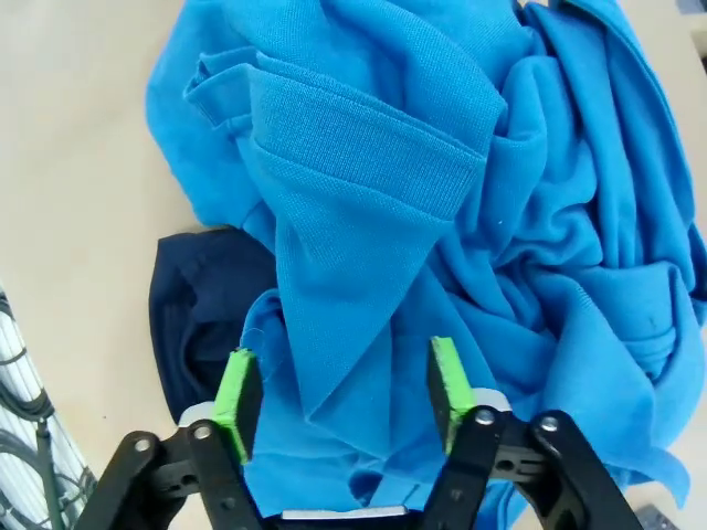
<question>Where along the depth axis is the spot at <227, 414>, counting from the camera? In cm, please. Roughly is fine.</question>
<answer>10 centimeters.</answer>
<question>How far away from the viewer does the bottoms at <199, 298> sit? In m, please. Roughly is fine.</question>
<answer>0.19 meters.</answer>
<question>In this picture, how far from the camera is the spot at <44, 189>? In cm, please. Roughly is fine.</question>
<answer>22 centimeters.</answer>
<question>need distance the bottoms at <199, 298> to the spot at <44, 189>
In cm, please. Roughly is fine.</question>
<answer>16 centimeters.</answer>
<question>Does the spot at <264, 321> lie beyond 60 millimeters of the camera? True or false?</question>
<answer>True.</answer>
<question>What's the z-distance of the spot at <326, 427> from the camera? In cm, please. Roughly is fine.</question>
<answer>14 centimeters.</answer>
